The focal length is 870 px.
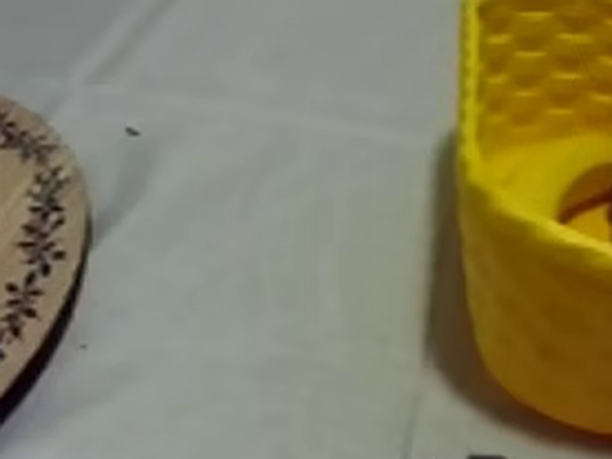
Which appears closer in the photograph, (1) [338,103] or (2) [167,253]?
(2) [167,253]

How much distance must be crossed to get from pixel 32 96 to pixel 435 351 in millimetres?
285

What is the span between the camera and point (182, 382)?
0.336 m

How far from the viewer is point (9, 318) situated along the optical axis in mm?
343

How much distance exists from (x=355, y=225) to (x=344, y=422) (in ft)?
0.375

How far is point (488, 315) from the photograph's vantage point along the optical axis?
308mm

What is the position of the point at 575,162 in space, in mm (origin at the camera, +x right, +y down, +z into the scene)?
(132, -34, 412)

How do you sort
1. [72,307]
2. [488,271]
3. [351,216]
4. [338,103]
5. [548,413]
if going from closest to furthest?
[488,271] → [548,413] → [72,307] → [351,216] → [338,103]

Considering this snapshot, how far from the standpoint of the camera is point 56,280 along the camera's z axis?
1.176ft

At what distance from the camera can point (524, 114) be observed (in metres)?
0.438

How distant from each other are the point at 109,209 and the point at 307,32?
200mm

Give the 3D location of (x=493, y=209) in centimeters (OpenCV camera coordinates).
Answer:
(5.7, -0.6, 26.1)

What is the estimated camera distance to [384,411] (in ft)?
1.075

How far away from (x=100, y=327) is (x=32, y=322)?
31mm

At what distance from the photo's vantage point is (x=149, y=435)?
316 mm

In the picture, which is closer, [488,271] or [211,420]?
[488,271]

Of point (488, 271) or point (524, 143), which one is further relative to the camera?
point (524, 143)

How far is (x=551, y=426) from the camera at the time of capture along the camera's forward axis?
32.3 centimetres

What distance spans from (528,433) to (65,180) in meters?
0.245

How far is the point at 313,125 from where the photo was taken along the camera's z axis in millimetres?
468

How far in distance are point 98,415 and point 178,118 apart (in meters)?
0.198

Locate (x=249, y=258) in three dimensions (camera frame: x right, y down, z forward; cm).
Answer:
(-2.5, 1.3, 38.9)

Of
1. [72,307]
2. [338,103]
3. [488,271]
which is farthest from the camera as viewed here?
[338,103]
